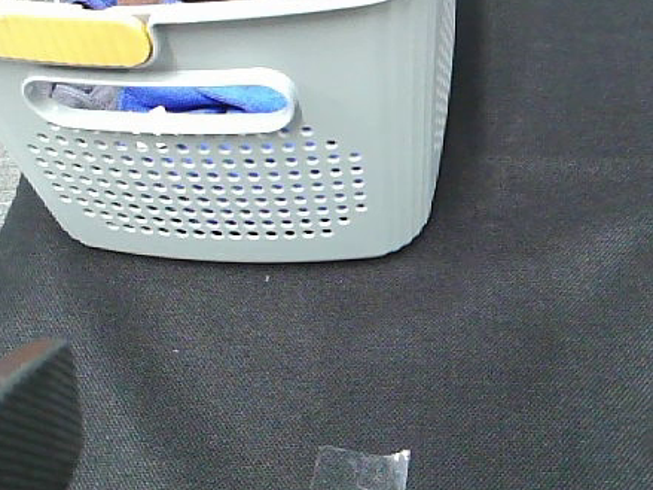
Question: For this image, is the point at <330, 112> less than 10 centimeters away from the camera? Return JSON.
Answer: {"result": false}

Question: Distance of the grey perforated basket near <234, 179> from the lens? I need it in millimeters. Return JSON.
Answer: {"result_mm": 366}

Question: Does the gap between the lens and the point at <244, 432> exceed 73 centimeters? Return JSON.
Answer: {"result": false}

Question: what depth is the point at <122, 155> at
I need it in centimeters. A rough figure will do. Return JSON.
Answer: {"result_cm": 36}

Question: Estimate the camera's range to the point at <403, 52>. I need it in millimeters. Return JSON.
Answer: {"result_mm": 302}

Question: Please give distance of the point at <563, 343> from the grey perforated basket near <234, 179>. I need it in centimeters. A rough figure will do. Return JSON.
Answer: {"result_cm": 19}

